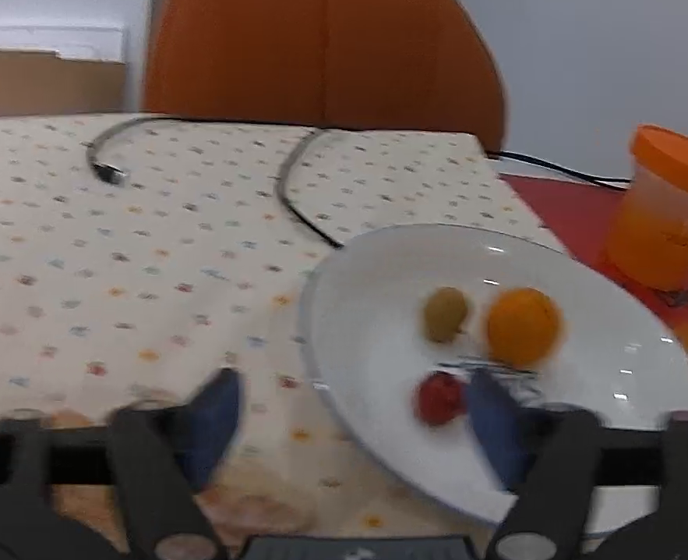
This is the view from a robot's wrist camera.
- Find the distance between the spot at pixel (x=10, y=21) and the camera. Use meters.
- I'd estimate 1.361 m.
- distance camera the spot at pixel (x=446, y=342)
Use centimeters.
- That's 30.6 cm.
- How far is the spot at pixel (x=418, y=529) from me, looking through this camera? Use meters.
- It's 0.217 m away.
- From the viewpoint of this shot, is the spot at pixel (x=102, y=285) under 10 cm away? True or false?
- false
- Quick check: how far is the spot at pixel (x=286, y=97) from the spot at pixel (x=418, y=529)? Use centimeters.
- Straight line: 53.0 cm.
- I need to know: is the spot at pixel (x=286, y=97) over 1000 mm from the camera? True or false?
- false
